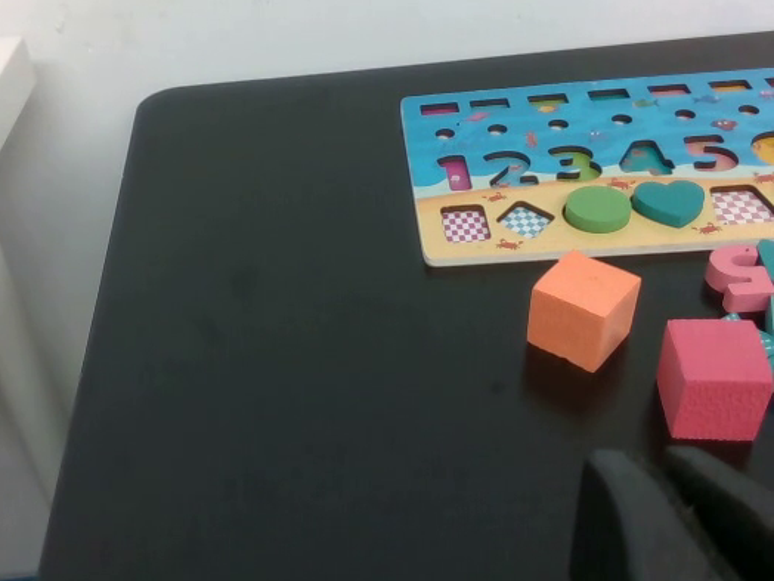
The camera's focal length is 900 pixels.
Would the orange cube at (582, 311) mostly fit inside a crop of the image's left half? no
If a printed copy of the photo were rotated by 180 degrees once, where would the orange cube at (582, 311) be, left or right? left
